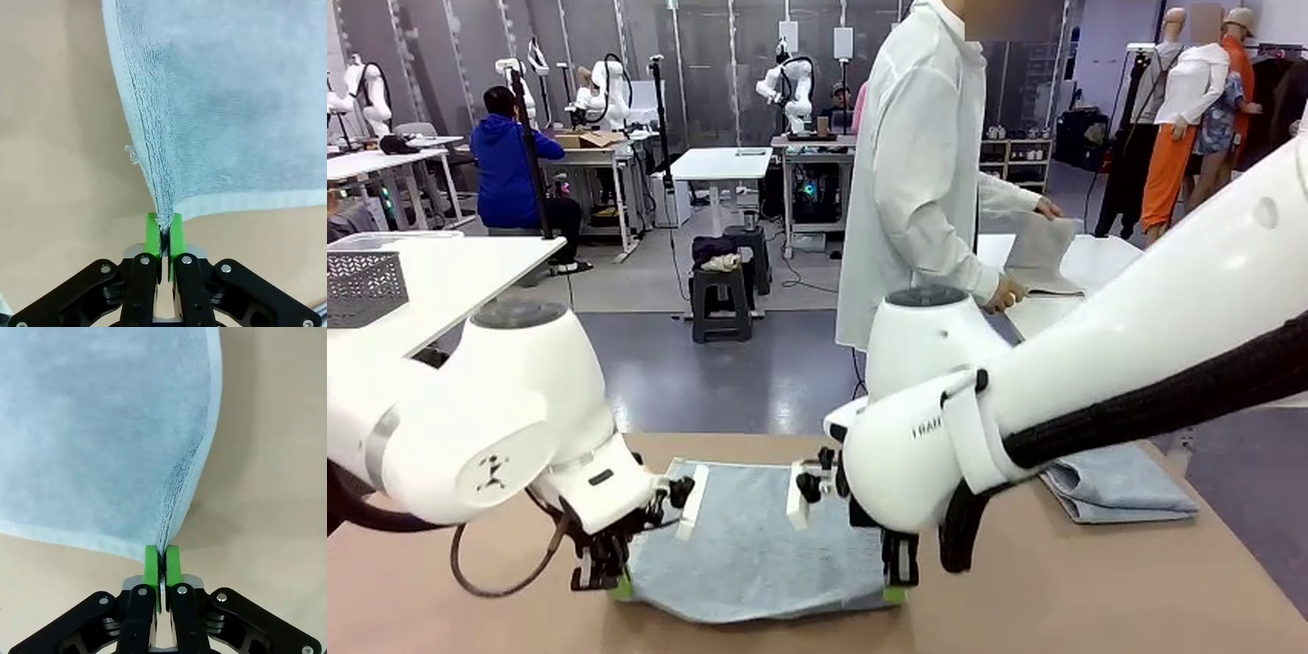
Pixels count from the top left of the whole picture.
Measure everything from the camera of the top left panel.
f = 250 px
- lens-to-surface at (x=281, y=179) distance: 192 mm.
- range to the towel at (x=243, y=101): 163 mm.
- the surface at (x=256, y=172) z-depth: 186 mm.
